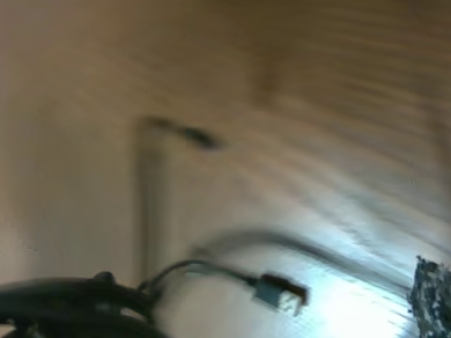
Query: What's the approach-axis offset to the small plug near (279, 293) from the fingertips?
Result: 4.7 in
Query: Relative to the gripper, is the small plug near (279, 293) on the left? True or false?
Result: false
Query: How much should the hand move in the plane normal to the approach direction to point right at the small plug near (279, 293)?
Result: 0.6 in to the right, 4.2 in down
